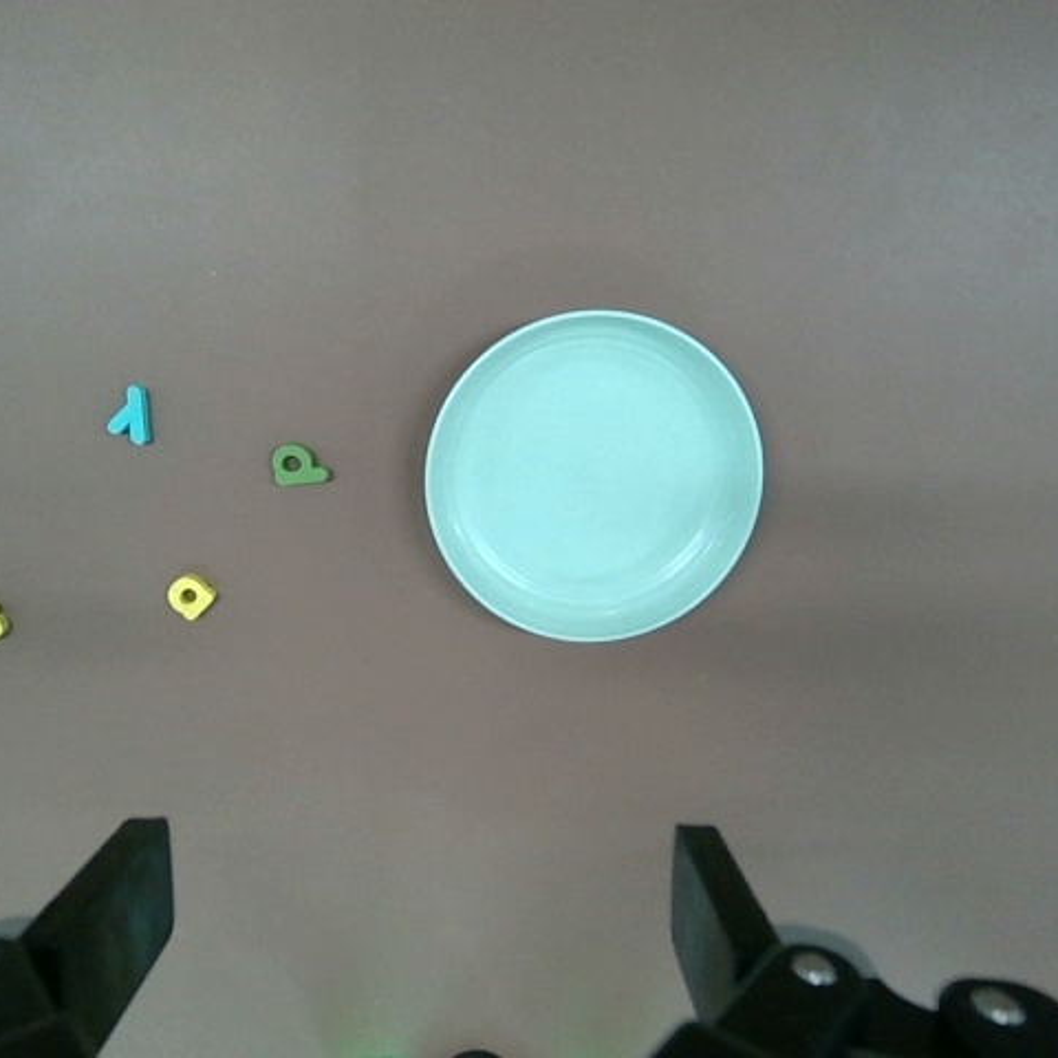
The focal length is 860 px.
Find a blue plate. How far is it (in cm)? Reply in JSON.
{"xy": [596, 463], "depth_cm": 52.0}
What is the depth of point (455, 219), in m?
0.49
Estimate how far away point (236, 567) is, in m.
0.54
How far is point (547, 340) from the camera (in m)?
0.49
